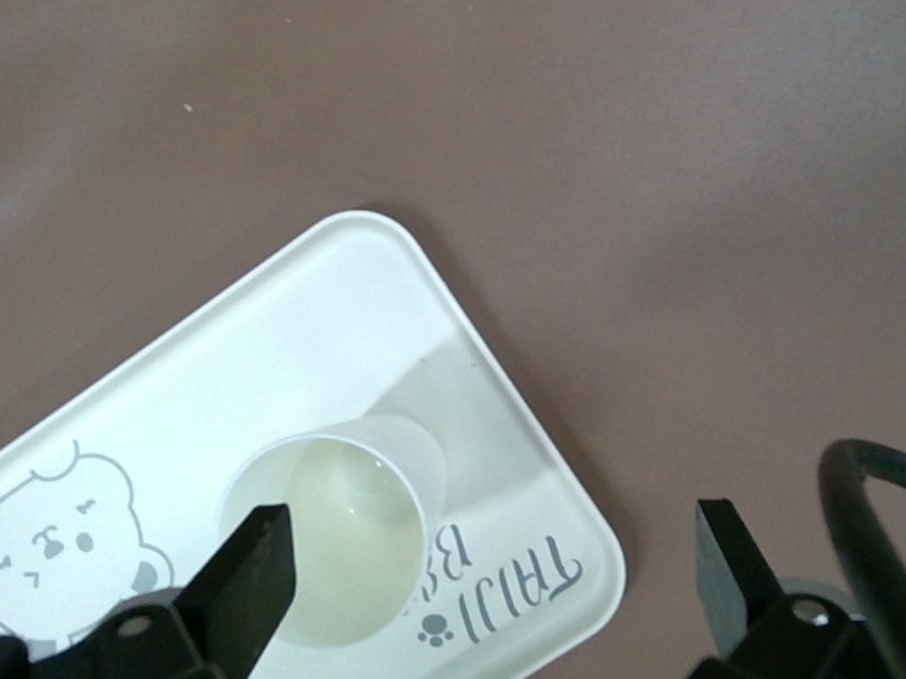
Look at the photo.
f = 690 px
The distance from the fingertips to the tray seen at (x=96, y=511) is 26.9 centimeters.
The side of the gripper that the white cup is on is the left.
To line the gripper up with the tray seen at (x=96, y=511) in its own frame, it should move 20.2 centimeters left and 8.0 centimeters down.
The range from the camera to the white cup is 31.8 centimeters.
